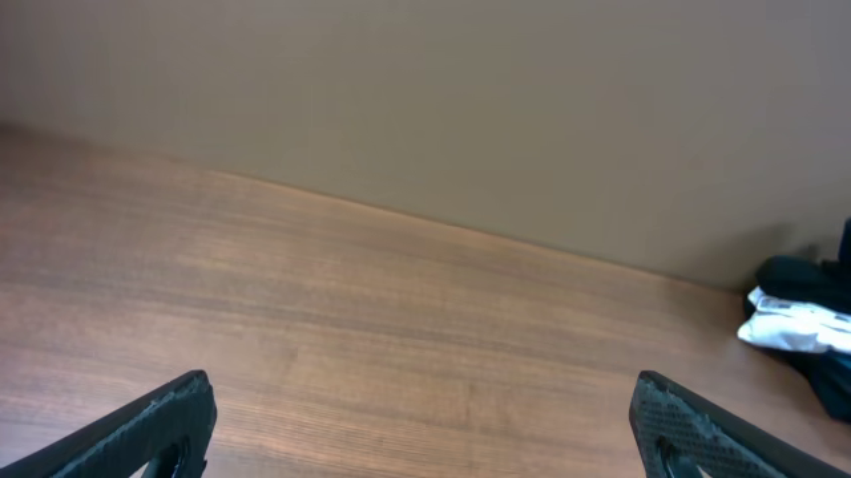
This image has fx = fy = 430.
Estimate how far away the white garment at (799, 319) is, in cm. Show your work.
Real span ≈ 6.3 cm
Edges: (791, 350), (805, 303)
Span in the image = √((805 − 791)² + (350 − 303)²) = 49 px
Distance = focal length × real span ÷ span in the image = 430 × 6.3 ÷ 49 = 55.3 cm
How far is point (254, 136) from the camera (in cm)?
57.2
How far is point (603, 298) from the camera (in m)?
0.589
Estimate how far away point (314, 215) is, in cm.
57.2
